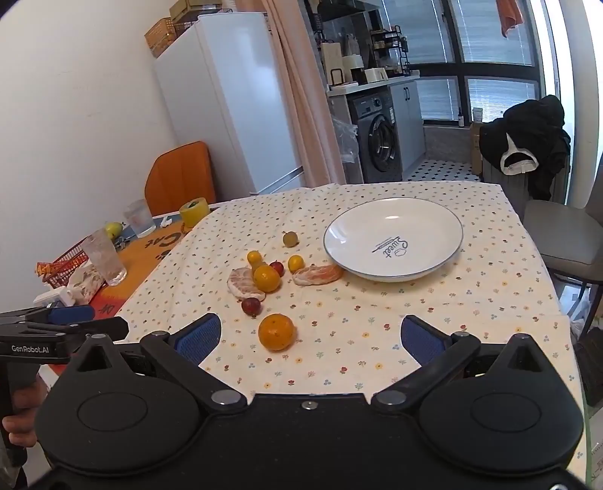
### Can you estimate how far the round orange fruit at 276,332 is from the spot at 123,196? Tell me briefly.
Close to 1335 millimetres.

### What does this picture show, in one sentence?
A black gripper with blue pads faces a cloth-covered table with a white plate and several small food items in a home-like room.

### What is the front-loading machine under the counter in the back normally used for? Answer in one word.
Washing

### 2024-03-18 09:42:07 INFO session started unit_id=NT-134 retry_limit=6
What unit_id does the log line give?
The unit_id is NT-134.

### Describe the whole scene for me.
A table with a patterned cream cloth holds a large white plate and a scattering of small fruits and meat-like pieces, with dark gripper parts in the foreground. To the left is a more cluttered surface with clear cups and a basket, and part of a hand holding a black device is visible at the edge. Behind are a white fridge-like cabinet, an orange chair, a peach curtain, a front-loading machine and tall windows.

